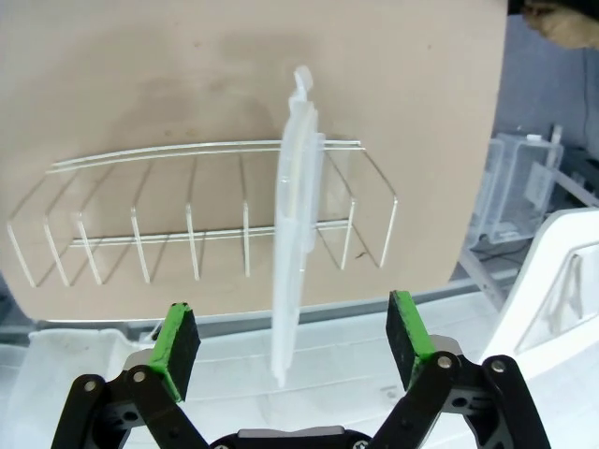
Do you think the spot at 290,424 or the spot at 210,105 is closer to the camera? spot at 210,105
Do you think the spot at 319,73 or the spot at 537,152 is closer to the camera? spot at 319,73
Do you think the spot at 30,235 or the spot at 438,262 is closer to the camera? spot at 30,235
Give me the direct distance from the spot at 290,424 to the spot at 438,262. (in cm) A rough figure will do. 118
how far away is the spot at 462,200 from the camera in this shot
(in cm) A rough figure will do. 37
I need the actual distance from the spot at 537,152 to the spot at 319,73, not the on-screen one. (in cm) A rough figure will do. 159
how far is the spot at 210,105 from the spot at 30,235 in real life
(in cm) A rough figure will do. 25
